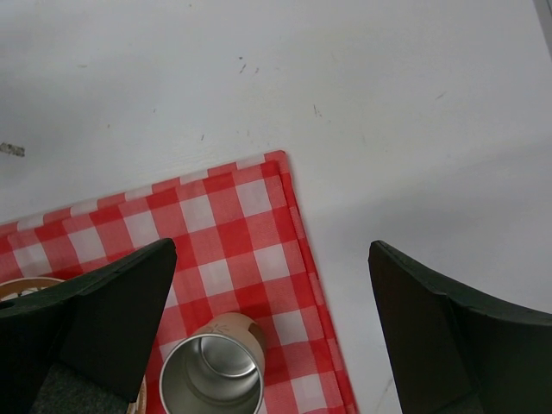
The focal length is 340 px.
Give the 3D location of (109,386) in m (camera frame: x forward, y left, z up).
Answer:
(0.096, 0.050, -0.052)

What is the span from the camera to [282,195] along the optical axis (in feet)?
1.051

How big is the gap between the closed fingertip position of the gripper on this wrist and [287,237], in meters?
0.172

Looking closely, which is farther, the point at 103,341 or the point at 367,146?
the point at 367,146

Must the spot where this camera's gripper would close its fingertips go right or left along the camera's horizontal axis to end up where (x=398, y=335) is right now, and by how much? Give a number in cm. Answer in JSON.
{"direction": "right", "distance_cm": 4.3}

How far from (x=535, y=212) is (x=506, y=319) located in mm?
324

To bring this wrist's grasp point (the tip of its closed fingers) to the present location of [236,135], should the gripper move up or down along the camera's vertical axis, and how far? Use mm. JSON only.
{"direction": "up", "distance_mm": 87}

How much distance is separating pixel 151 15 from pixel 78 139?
0.149 metres

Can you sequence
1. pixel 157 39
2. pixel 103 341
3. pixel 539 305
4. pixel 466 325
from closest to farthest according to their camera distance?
pixel 466 325 < pixel 103 341 < pixel 539 305 < pixel 157 39

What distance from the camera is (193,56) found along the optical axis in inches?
13.54

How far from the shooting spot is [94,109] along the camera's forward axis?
1.138 ft

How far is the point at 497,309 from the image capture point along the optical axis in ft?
0.240

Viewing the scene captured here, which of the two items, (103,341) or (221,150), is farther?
(221,150)

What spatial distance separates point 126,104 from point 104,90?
0.029 m

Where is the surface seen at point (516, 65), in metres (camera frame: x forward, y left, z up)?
(0.326, -0.227, 0.136)

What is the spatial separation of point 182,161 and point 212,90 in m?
0.079

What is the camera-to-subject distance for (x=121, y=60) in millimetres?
348

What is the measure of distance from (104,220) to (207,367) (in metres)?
0.170

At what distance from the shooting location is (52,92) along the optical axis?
350 millimetres

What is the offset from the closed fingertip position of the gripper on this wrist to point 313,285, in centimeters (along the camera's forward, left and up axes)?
(17.0, -3.4, -5.7)

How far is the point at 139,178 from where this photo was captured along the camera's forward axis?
34.0 cm

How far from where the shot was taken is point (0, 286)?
0.998 ft

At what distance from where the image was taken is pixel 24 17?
35.6 cm

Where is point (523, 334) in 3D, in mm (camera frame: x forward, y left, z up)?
(53, -38, -20)

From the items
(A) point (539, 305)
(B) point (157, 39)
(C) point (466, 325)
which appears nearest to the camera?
(C) point (466, 325)

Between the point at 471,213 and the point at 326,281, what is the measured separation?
153 millimetres

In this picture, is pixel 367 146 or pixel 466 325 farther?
pixel 367 146
